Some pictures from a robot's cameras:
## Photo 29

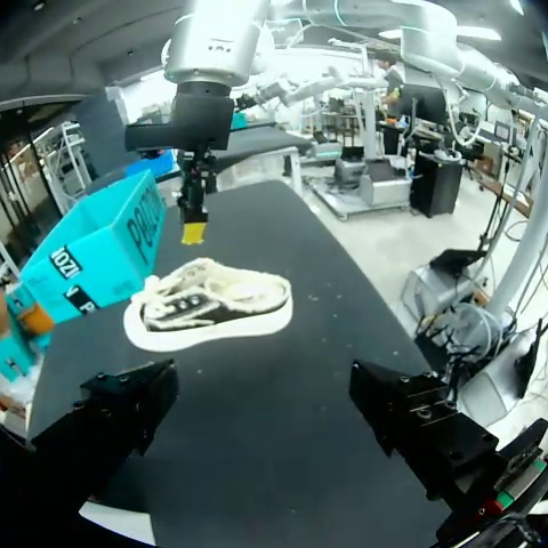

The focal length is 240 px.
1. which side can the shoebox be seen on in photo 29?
Left
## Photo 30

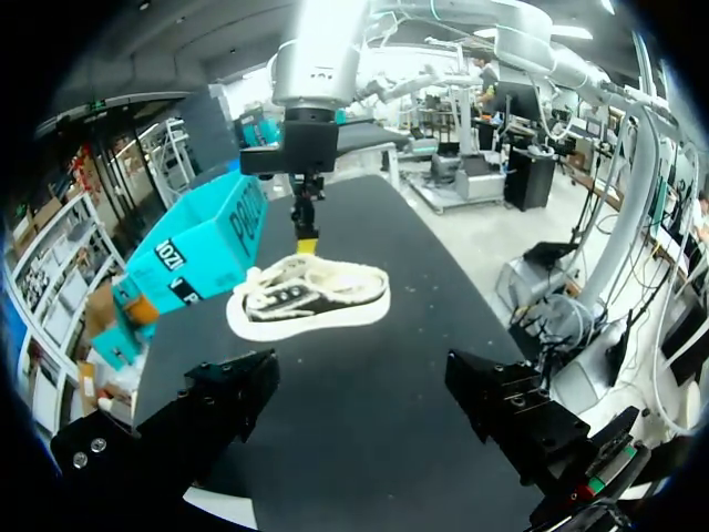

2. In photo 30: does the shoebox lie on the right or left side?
Left
